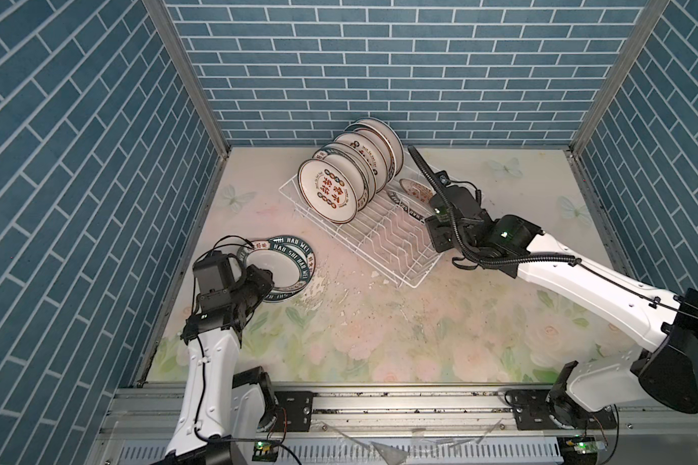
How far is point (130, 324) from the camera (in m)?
0.820
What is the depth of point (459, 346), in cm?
83.6
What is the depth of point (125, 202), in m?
0.797
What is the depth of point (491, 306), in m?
0.899
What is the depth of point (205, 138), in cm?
117.5
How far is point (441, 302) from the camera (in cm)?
90.5
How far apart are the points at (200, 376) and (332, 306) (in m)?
0.419
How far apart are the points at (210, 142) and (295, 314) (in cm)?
65.5
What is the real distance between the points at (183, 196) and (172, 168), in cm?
10.4
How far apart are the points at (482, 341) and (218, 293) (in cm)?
57.7
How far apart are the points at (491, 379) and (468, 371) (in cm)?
5.0
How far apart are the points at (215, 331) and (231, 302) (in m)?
0.082
